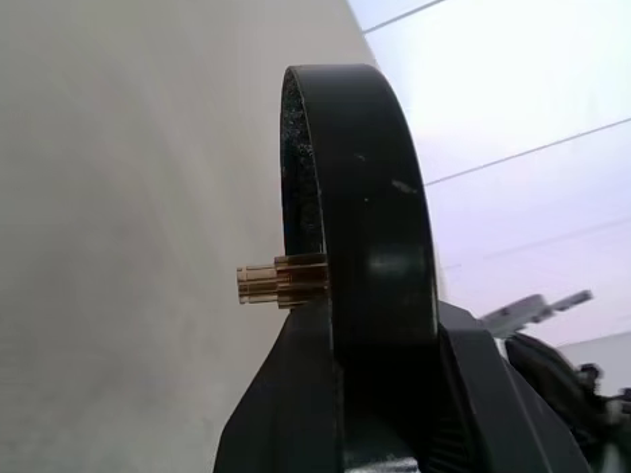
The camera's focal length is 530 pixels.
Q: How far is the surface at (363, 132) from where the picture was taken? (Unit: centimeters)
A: 7.7 centimeters
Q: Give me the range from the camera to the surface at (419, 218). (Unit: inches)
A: 2.9 inches
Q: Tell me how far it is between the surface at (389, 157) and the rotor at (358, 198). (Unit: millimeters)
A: 8 millimeters
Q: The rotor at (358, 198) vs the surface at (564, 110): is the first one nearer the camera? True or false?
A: True
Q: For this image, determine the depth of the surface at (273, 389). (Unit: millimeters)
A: 64 millimeters
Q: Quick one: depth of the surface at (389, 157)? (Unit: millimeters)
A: 75 millimeters
